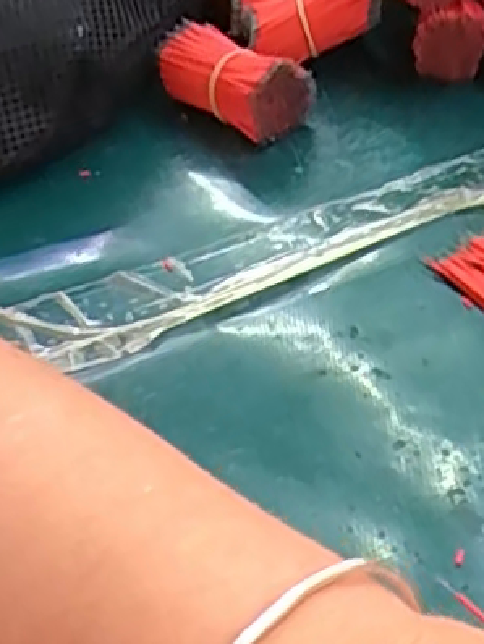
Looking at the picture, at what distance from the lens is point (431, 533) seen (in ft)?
0.82

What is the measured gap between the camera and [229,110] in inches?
16.10

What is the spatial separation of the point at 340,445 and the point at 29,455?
11.2 cm

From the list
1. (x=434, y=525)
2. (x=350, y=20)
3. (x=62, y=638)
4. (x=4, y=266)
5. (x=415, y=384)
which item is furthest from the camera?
(x=350, y=20)

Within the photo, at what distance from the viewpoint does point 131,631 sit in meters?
0.16

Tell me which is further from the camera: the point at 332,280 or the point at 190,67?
the point at 190,67

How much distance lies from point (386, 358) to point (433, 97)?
7.07 inches

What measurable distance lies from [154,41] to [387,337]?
0.20 meters

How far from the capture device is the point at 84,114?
1.349ft

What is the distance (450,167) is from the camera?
14.94 inches

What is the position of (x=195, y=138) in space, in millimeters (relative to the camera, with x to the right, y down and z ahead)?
(-21, -84, 419)

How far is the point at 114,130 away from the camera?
0.42 metres

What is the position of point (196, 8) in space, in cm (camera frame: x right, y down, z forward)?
(-2.2, -15.3, 45.2)

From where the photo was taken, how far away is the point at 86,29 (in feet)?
1.32

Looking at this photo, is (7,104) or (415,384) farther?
(7,104)

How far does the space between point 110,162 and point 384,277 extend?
0.484 ft

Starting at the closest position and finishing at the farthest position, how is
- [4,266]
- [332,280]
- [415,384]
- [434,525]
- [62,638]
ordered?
[62,638] < [434,525] < [415,384] < [332,280] < [4,266]

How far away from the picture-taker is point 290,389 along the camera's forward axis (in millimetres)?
294

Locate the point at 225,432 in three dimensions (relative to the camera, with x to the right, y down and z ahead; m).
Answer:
(-0.005, 0.035, 0.283)

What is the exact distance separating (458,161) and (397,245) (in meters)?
0.06

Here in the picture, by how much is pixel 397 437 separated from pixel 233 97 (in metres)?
0.19

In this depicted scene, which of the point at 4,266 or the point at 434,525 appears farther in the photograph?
the point at 4,266

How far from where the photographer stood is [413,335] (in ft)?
1.01
